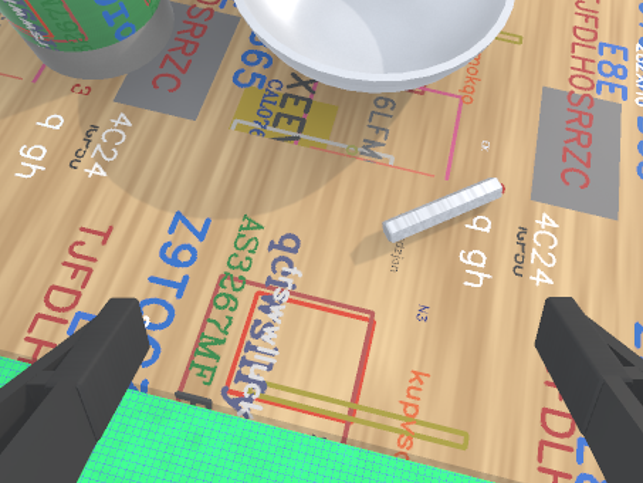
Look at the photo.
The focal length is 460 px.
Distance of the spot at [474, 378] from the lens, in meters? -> I'd say 0.144 m.
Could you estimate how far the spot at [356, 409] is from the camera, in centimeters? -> It's 14.2 cm away.
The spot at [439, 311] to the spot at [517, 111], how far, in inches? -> About 3.5 in apart.
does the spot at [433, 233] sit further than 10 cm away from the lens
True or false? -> true
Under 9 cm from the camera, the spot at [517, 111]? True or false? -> false
